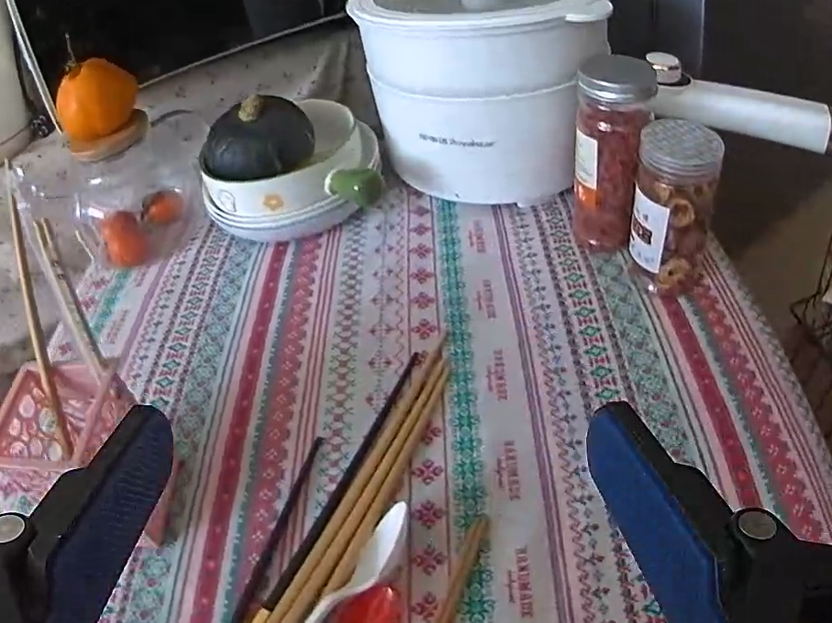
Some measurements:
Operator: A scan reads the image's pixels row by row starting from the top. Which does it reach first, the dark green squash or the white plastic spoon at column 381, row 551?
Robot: the dark green squash
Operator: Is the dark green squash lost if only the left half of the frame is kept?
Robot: no
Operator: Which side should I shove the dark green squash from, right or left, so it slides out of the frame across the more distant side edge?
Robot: left
